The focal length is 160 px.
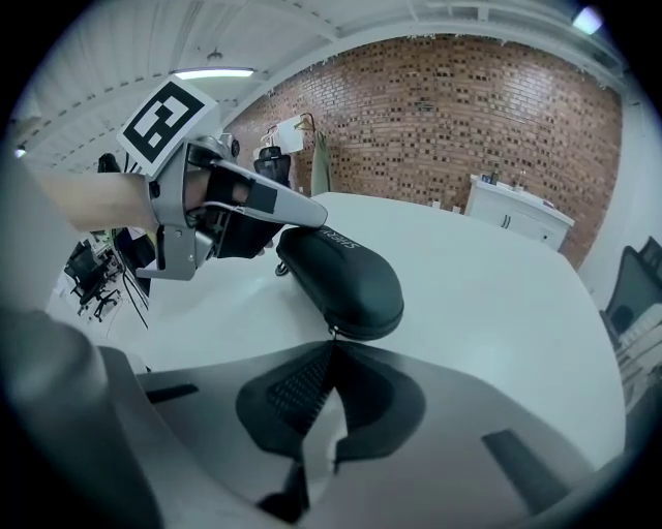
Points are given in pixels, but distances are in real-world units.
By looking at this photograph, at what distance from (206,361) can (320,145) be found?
7.031 ft

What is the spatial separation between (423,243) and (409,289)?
11.4cm

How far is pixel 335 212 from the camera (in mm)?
383

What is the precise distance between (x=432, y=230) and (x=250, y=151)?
4.246m

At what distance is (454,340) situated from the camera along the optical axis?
10.9 centimetres

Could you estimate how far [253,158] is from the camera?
9.872ft

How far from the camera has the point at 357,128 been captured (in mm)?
1587

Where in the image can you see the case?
(347, 274)

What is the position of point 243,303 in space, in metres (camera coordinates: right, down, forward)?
(-0.112, 0.051, 0.177)

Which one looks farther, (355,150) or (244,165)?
(244,165)

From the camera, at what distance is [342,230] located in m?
0.297

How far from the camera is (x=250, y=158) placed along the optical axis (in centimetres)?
307.2

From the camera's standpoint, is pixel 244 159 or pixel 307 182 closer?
pixel 307 182

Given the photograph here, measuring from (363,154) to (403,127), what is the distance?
23.41 inches

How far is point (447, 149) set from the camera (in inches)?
46.13

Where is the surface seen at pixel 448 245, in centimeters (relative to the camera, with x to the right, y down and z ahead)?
(19.1, -2.9, 22.5)

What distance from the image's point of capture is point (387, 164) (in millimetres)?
1651

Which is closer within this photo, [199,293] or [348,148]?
[199,293]
